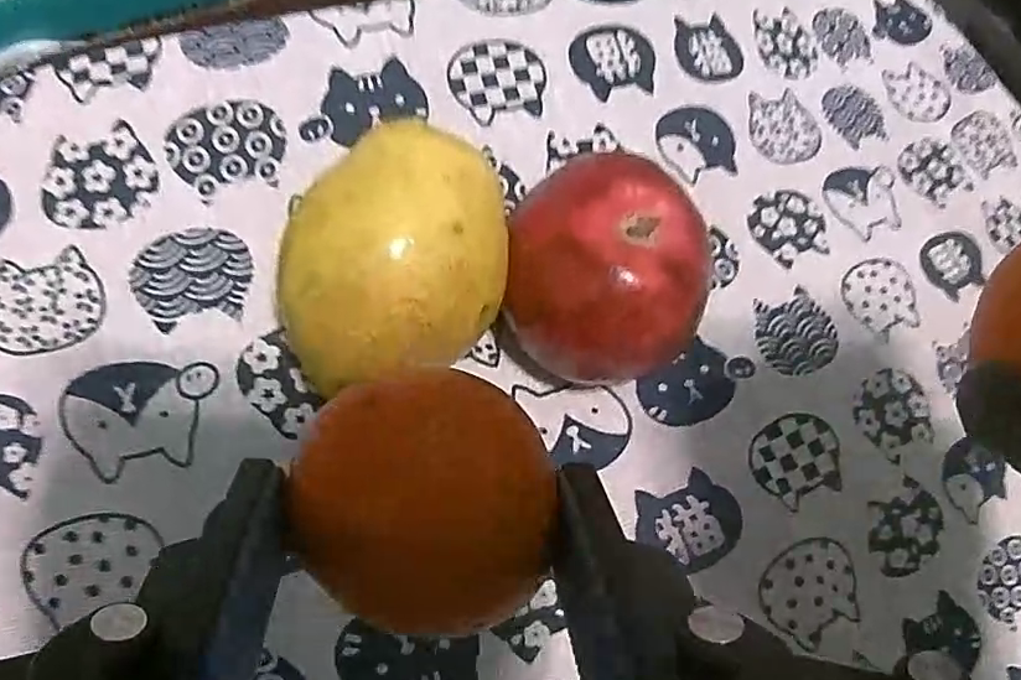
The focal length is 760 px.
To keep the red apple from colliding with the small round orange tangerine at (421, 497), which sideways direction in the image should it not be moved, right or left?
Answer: left
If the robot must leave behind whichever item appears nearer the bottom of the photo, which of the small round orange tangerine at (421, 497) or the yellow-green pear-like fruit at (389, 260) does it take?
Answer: the yellow-green pear-like fruit
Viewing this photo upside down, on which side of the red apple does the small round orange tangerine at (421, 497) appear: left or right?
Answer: right
